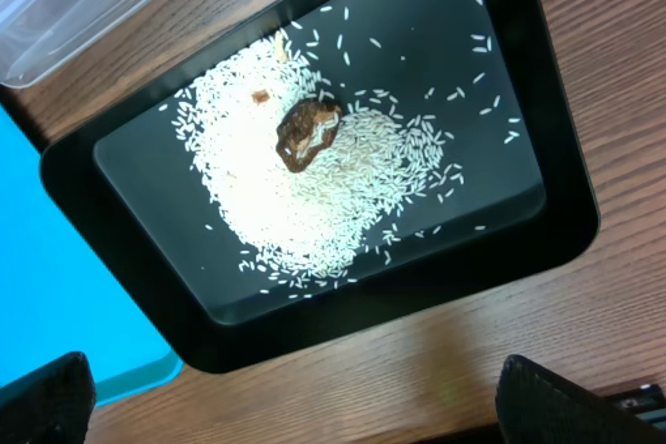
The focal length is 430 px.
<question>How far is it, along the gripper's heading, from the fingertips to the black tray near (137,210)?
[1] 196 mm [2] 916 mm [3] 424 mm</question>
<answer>[1]</answer>
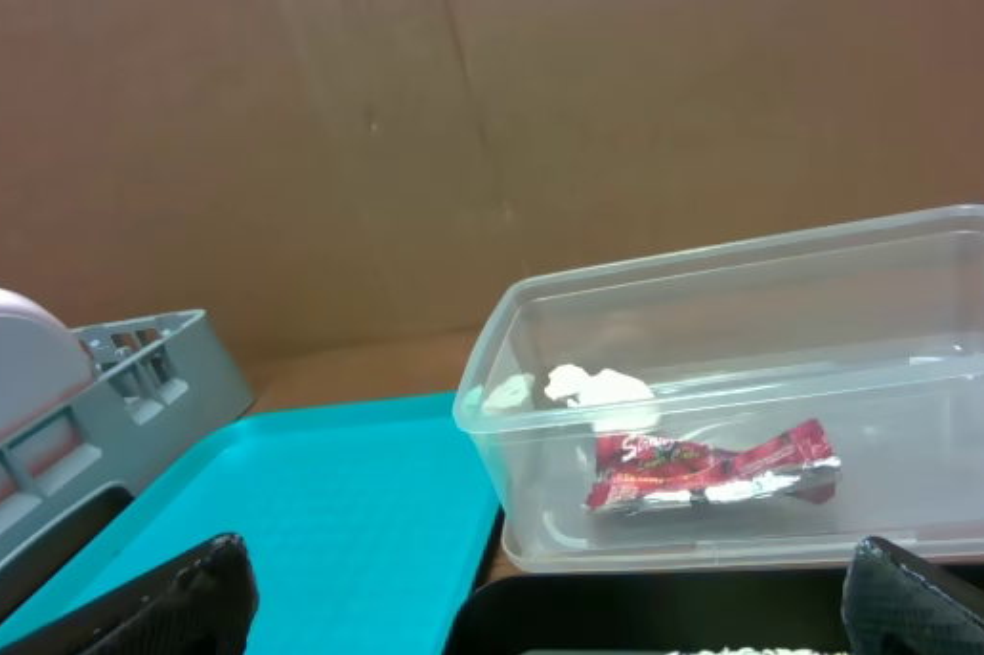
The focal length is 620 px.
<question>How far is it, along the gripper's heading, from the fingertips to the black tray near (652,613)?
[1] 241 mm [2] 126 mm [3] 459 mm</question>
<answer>[2]</answer>
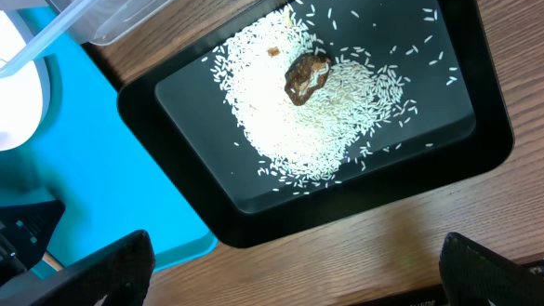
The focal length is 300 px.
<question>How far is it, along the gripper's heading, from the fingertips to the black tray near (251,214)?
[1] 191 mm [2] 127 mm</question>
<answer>[1]</answer>
